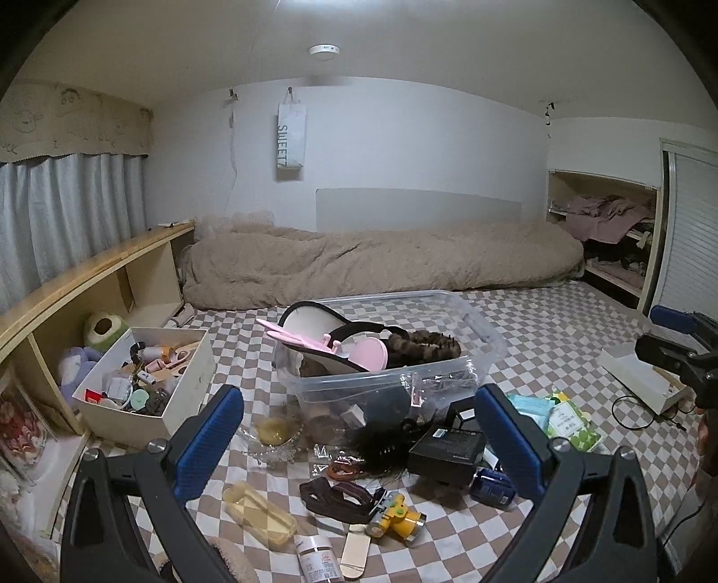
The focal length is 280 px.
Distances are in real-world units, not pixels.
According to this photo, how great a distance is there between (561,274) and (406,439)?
114.1 cm

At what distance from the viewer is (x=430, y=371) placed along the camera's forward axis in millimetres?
409

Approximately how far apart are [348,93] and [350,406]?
1339 millimetres

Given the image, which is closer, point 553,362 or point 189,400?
point 189,400

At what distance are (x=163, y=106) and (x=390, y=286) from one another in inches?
60.73

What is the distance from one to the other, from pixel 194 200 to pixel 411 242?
3.681ft

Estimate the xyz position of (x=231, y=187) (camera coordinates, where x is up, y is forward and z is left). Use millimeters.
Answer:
(575, 1185, 650)

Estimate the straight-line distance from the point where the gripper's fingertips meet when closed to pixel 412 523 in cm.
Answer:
34.2

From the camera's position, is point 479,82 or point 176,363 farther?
point 479,82

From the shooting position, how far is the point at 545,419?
0.417 metres

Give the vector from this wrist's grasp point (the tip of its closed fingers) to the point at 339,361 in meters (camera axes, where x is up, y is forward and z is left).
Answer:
(-0.060, 0.305, 0.035)

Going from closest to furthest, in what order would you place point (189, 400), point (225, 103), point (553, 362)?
point (189, 400) → point (553, 362) → point (225, 103)

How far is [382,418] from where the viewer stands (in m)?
0.453

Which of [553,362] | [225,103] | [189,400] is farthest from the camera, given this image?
[225,103]

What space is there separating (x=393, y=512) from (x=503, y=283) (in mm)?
1037

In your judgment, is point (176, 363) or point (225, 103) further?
point (225, 103)

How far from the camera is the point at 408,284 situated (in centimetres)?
106.8

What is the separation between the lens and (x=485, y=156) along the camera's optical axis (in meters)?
1.226

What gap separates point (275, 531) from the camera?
0.977 ft

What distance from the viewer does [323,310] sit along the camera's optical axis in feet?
1.824

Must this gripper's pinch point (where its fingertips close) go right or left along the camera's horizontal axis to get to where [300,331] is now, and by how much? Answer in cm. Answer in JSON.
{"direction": "left", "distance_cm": 11.1}

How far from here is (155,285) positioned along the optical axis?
33.47 inches

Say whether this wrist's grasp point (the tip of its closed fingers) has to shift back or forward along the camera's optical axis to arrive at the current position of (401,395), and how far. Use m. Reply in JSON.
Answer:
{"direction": "forward", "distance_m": 0.296}

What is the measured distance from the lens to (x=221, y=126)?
1031 millimetres

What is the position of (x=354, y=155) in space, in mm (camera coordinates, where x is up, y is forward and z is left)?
(707, 1194, 32)

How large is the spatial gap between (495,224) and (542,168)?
554 mm

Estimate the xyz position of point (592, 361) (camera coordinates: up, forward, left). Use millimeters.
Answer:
(-188, 629, -736)
